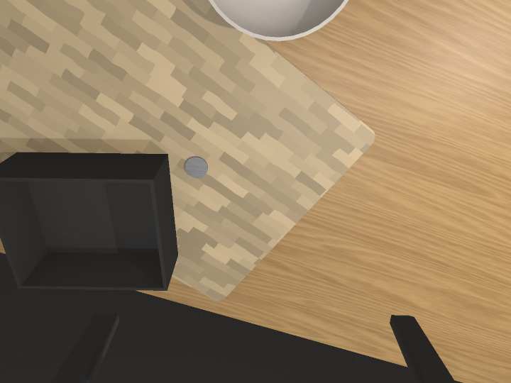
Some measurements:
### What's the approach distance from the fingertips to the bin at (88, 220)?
approx. 28.4cm

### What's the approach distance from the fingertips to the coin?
approx. 28.2cm

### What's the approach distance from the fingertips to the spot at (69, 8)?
approx. 28.2cm

